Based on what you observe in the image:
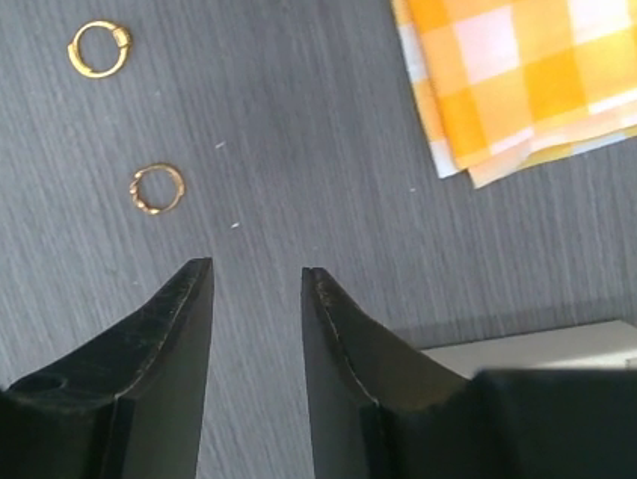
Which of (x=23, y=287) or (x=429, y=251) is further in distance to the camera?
(x=429, y=251)

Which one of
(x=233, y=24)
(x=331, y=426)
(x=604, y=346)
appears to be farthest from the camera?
(x=604, y=346)

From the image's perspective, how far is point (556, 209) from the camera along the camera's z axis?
10.81 inches

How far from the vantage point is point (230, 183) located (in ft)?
0.81

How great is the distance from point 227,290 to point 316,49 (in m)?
0.11

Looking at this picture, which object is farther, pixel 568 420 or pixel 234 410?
pixel 234 410

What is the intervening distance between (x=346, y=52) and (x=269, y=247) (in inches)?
3.46

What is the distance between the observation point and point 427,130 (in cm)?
24.7

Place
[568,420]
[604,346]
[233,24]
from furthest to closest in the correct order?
[604,346], [233,24], [568,420]

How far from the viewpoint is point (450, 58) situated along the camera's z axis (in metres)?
0.23

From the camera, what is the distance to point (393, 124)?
0.25 m

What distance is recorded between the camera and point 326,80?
242 mm

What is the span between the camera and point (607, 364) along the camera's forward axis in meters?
0.27

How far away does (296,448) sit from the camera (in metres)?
0.28

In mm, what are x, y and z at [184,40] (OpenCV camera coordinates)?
(-53, -80, 228)

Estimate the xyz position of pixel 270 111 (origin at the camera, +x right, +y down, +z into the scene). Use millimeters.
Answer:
(-20, -53, 241)

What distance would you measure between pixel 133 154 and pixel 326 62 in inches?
3.46

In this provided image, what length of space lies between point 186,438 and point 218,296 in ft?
0.52

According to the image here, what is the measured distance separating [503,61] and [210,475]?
22.5 centimetres

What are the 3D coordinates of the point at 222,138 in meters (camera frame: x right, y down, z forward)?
(-0.040, -0.042, 0.241)

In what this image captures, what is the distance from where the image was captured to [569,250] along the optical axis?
0.28m

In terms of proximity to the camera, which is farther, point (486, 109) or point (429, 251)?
point (429, 251)

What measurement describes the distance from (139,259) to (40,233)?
0.139ft
